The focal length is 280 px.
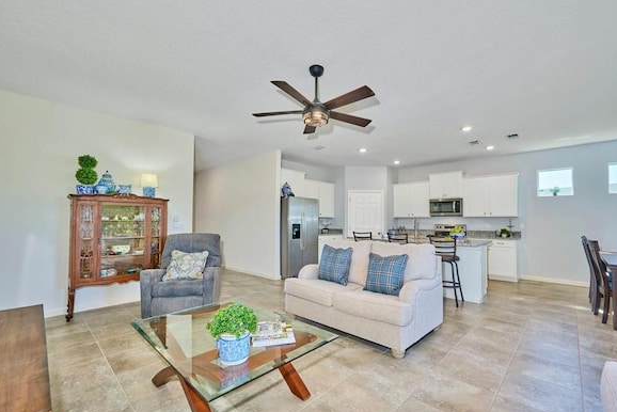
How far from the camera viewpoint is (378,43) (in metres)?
2.32

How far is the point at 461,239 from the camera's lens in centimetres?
458

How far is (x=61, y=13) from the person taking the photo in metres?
2.14

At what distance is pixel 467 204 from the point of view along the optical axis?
246 inches

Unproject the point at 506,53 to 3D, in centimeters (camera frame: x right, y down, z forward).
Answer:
(176, -135, 241)

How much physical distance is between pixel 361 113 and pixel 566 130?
344cm

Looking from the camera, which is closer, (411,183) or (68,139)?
(68,139)

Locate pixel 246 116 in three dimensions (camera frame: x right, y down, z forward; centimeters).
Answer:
(-89, -128, 408)

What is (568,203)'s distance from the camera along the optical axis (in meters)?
5.29

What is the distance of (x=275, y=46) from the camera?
2412 millimetres

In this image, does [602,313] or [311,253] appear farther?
[311,253]

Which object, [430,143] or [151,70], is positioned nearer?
[151,70]

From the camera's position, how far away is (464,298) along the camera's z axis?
13.7 ft

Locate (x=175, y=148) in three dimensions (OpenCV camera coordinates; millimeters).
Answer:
(-2191, -946, 4756)

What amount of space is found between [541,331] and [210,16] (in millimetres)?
4487

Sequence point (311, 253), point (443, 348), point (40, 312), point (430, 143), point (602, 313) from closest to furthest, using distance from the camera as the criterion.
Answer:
point (40, 312) < point (443, 348) < point (602, 313) < point (430, 143) < point (311, 253)

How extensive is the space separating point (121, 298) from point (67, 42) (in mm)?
3300

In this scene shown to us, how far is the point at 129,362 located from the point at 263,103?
3.04 metres

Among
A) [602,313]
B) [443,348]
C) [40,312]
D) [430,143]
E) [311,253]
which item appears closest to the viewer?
[40,312]

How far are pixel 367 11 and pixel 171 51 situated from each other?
5.68ft

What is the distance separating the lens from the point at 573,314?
11.6 ft

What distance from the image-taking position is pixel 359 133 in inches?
187

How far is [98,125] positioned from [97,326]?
2684mm
